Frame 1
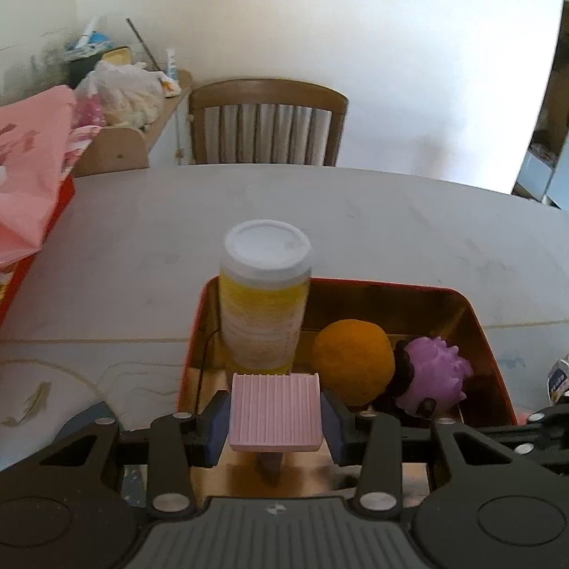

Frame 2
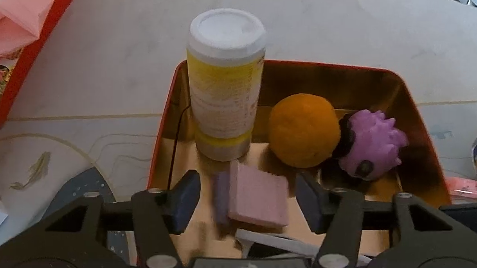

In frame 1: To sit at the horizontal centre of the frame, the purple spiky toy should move left.
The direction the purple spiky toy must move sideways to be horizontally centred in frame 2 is left.
